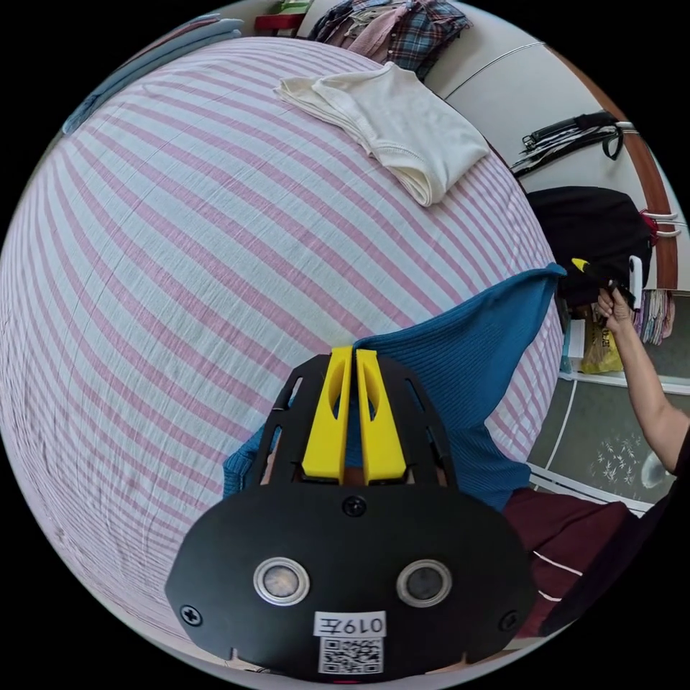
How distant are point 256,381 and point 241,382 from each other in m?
0.016

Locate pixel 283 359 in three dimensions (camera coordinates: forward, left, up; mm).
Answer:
(215, 69, -9)

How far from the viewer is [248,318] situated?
198 mm

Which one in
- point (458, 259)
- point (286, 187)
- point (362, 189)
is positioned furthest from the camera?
point (458, 259)

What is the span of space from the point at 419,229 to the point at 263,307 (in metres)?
0.245

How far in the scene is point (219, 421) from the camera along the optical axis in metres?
0.194

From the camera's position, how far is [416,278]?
0.864 feet

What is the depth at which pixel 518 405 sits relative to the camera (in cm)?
39.8

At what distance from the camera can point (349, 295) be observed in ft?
0.767

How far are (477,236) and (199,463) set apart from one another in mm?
565

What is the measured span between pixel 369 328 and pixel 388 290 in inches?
2.23

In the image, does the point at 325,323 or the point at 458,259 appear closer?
the point at 325,323

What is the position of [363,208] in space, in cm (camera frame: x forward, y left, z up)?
(23.0, -2.2, 18.8)

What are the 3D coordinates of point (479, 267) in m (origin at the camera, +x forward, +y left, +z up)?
(0.305, -0.241, 0.152)

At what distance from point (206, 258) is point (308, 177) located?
0.530ft

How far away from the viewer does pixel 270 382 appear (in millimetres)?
212

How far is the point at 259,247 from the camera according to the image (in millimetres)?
194

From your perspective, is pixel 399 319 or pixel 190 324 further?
pixel 399 319

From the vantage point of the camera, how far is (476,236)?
11.84 inches

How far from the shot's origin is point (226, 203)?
172 millimetres

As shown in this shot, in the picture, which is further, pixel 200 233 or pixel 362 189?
pixel 362 189

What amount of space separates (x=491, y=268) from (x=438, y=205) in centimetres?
16.0

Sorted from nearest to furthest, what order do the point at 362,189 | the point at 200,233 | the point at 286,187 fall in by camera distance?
the point at 200,233
the point at 286,187
the point at 362,189
